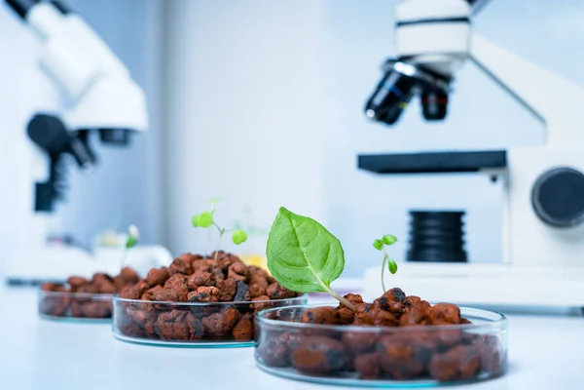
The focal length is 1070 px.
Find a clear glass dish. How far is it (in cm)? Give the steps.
Location: (382, 350)
Edge pixels: (255, 348), (506, 352)
Span in the image = √((506 - 255)² + (352 - 348)²) = 251 px
Physical span ≈ 9.4 cm
Depth = focal length × physical span / span in the image = 1070 × 9.4 / 251 = 40.1 cm
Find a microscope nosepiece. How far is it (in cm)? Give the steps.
Location: (404, 92)
Edge pixels: (367, 100), (448, 87)
Span in the image = √((448 - 367)² + (100 - 87)²) = 82 px
Physical span ≈ 5.8 cm
Depth = focal length × physical span / span in the image = 1070 × 5.8 / 82 = 75.7 cm
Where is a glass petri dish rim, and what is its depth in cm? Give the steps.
Location: (465, 311)
Edge pixels: (255, 319), (506, 323)
Span in the image = √((506 - 255)² + (323 - 319)²) = 251 px
Physical span ≈ 10.4 cm
Depth = focal length × physical span / span in the image = 1070 × 10.4 / 251 = 44.3 cm
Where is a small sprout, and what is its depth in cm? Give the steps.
Location: (210, 221)
Edge pixels: (199, 214), (240, 243)
Span in the image = √((240 - 199)² + (243 - 214)²) = 50 px
Physical span ≈ 2.4 cm
Depth = focal length × physical span / span in the image = 1070 × 2.4 / 50 = 51.4 cm
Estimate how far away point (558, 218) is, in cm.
68.0
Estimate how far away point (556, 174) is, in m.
0.684
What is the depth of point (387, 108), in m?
0.759
